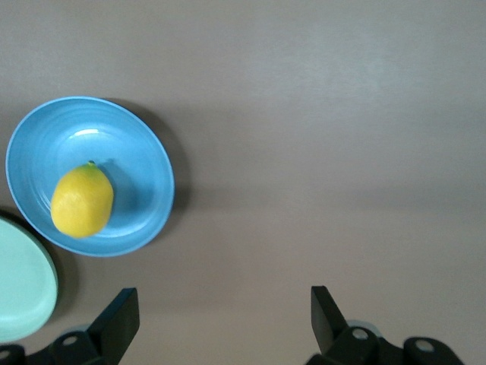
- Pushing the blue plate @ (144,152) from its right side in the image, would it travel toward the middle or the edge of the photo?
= the edge
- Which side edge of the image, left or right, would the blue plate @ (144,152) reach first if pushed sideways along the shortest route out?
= left
